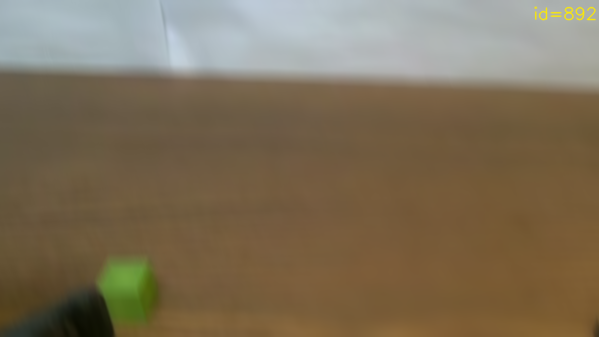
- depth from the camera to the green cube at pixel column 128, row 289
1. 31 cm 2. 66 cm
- 1.
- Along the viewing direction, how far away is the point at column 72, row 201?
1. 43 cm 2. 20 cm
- 1.
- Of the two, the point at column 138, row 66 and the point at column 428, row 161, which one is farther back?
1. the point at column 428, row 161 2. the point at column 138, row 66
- 2.
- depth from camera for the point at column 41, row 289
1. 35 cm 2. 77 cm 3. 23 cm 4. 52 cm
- 1.
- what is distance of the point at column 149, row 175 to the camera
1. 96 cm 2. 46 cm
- 2.
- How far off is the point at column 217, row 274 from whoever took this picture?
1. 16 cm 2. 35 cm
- 2.
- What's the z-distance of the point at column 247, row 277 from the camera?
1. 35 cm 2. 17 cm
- 1.
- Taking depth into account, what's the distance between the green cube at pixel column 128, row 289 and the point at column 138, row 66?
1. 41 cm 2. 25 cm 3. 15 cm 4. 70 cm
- 1.
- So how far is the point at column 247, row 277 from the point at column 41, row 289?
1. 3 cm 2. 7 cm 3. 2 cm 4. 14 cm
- 4.
